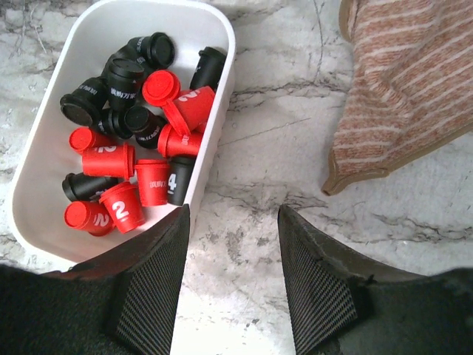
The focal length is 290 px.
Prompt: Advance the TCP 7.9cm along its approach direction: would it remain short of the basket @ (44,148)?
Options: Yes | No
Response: Yes

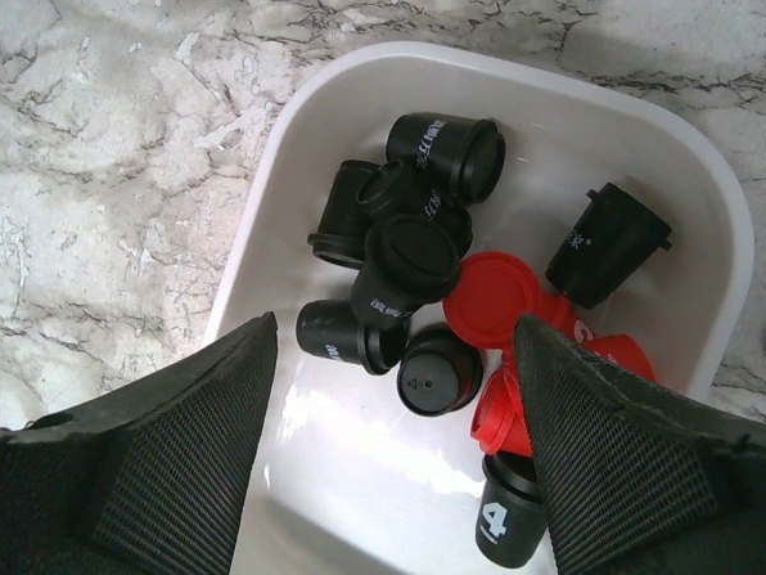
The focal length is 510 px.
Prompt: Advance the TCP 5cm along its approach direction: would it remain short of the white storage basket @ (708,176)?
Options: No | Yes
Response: No

